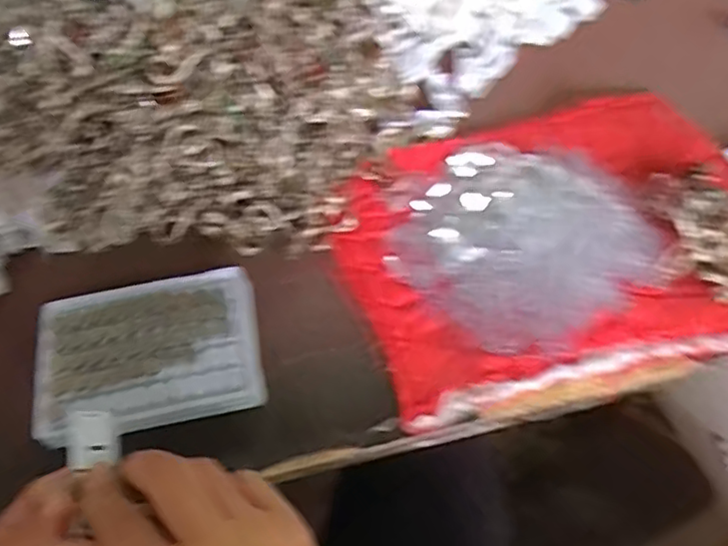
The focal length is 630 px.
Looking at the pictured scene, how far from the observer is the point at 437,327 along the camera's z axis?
0.42 meters

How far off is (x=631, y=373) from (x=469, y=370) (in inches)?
4.03

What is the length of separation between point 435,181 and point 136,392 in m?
0.27

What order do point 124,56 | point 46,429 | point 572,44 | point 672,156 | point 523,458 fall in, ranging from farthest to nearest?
1. point 523,458
2. point 572,44
3. point 672,156
4. point 124,56
5. point 46,429

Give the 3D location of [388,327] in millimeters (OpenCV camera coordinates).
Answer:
(16, 36, 420)

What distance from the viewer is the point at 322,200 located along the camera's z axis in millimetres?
456

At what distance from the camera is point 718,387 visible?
3.556ft

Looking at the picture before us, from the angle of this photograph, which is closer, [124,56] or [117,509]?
[117,509]

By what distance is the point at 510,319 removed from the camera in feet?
1.38

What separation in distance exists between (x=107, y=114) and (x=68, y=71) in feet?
0.11

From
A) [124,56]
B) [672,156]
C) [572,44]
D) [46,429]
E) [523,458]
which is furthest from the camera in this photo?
[523,458]

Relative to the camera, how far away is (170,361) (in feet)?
1.29

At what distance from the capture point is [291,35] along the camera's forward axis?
433 millimetres

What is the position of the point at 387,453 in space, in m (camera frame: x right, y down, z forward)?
(0.014, 0.109, 0.385)

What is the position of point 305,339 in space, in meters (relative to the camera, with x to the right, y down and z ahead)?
(-0.040, 0.045, 0.423)

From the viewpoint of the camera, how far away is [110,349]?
396mm

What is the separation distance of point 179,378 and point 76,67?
0.21 metres

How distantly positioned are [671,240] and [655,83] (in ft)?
0.72

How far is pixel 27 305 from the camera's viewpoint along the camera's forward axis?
44.2 cm

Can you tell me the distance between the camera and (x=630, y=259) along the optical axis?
1.417 ft

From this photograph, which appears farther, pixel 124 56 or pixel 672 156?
pixel 672 156

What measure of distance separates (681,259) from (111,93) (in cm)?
39.4
